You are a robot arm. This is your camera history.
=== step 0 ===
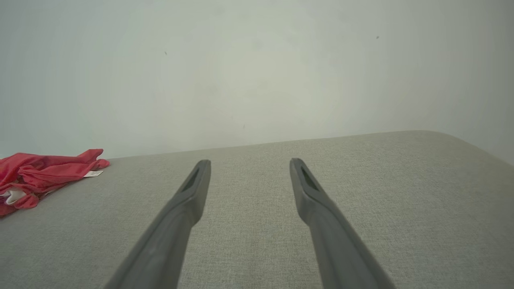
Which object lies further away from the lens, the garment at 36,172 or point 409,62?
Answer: point 409,62
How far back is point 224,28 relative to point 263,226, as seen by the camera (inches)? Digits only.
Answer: 10.6
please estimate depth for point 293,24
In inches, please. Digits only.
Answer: 19.2
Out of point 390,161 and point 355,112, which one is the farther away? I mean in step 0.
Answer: point 355,112
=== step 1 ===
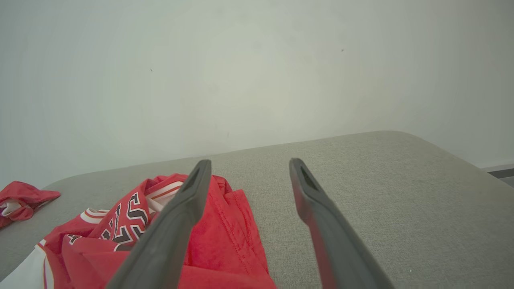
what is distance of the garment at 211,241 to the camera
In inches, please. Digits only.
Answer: 9.2
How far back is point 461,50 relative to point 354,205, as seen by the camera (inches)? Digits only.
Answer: 9.8
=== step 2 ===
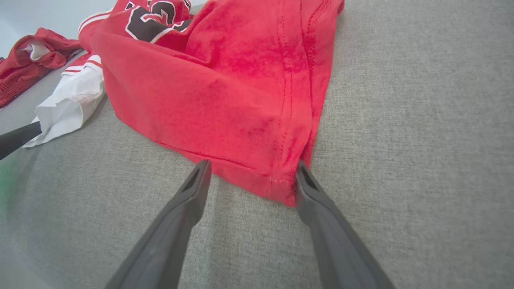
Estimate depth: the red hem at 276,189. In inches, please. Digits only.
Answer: 4.0
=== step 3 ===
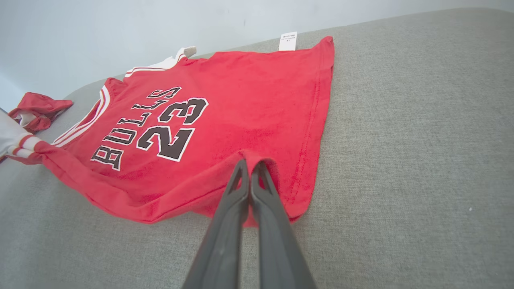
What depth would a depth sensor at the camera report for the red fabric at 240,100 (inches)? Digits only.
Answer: 9.8
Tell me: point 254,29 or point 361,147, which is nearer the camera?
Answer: point 361,147
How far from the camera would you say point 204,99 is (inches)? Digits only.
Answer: 10.5
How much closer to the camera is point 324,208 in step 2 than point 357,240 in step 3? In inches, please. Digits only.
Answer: 2.4
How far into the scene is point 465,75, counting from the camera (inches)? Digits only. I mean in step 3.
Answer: 7.4
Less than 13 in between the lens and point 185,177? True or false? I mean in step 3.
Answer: True.
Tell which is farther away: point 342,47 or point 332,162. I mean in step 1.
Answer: point 342,47
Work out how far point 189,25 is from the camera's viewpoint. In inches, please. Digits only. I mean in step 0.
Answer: 20.3
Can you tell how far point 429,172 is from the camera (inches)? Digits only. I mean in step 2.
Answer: 3.6
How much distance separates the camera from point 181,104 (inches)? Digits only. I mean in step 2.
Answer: 5.2
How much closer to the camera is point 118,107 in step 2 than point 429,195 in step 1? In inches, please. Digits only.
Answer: 3.6
